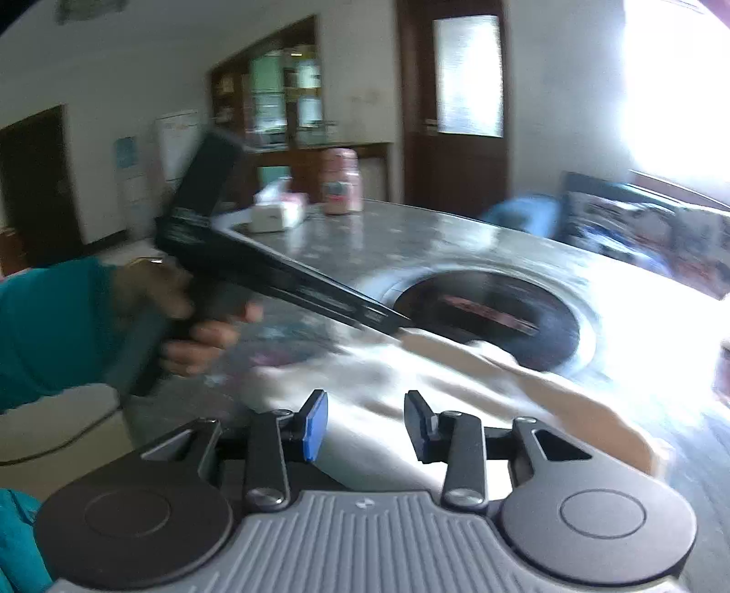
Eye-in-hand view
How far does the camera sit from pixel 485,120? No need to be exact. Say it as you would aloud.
Two hundred eight centimetres.
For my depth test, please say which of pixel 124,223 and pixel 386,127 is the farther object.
Pixel 124,223.
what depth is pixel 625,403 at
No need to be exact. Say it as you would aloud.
Twenty-two centimetres.
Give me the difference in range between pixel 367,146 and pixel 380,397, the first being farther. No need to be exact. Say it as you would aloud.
Two hundred six centimetres.
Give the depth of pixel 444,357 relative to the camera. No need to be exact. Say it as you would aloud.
Twenty-seven centimetres.
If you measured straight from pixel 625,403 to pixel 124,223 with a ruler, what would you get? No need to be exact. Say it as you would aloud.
Four hundred ninety-one centimetres.
